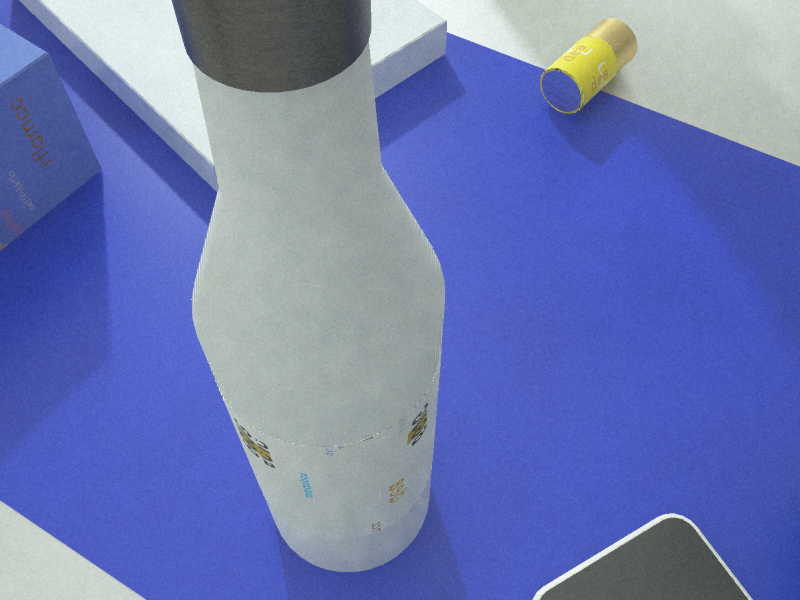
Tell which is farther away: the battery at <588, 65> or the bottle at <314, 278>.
The battery.
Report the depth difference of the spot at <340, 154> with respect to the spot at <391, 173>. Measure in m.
-0.259 meters.
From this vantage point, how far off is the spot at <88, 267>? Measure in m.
0.367 meters.
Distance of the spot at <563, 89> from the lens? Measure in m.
0.406 meters.
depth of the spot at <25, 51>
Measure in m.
0.338 meters.
